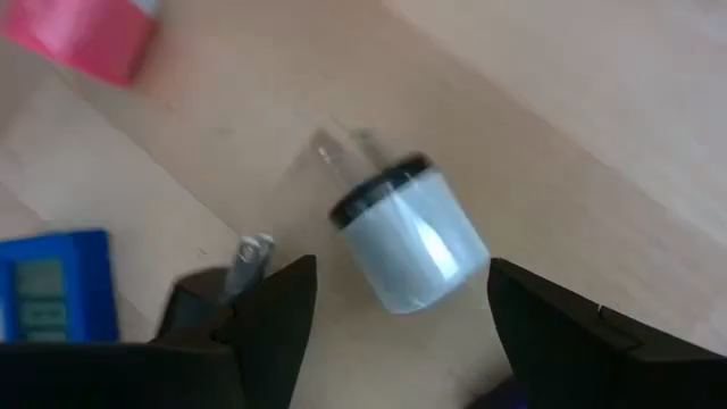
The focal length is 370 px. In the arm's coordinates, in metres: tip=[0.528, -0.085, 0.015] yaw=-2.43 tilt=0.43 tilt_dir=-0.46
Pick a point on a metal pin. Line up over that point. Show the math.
Metal pin: pixel (249, 263)
Where the gripper would land: (405, 265)
Gap right in the picture ≈ -0.041 m
Gap up in the picture ≈ 0.004 m
Picture right, in the arm's axes = (cos(yaw), sin(yaw)) = (cos(-2.43), sin(-2.43)) = (-0.757, -0.653)
Picture up, in the arm's axes = (-sin(yaw), cos(yaw)) = (0.653, -0.757)
Move = gap right × picture right + gap up × picture up = -0.041 × (-0.757, -0.653) + 0.004 × (0.653, -0.757) = (0.034, 0.024) m
Target = tip + move = (0.528, -0.085) + (0.034, 0.024) = (0.562, -0.061) m
Distance to move = √(0.034² + 0.024²) = 0.042 m
Lined up to begin with (within 0.02 m)? 0.042 ≥ 0.02, so no
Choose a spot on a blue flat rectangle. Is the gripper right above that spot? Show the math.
Blue flat rectangle: pixel (46, 300)
Where the gripper would land: (405, 265)
Gap right in the picture ≈ -0.126 m
Gap up in the picture ≈ -0.011 m
Picture right, in the arm's axes = (cos(yaw), sin(yaw)) = (cos(-2.43), sin(-2.43)) = (-0.757, -0.653)
Picture up, in the arm's axes = (-sin(yaw), cos(yaw)) = (0.653, -0.757)
Move = gap right × picture right + gap up × picture up = -0.126 × (-0.757, -0.653) + (-0.011) × (0.653, -0.757) = (0.088, 0.091) m
Target = tip + move = (0.528, -0.085) + (0.088, 0.091) = (0.616, 0.006) m
Distance to move = √(0.088² + 0.091²) = 0.127 m
Lined up (within 0.02 m)? 0.127 ≥ 0.02, so no
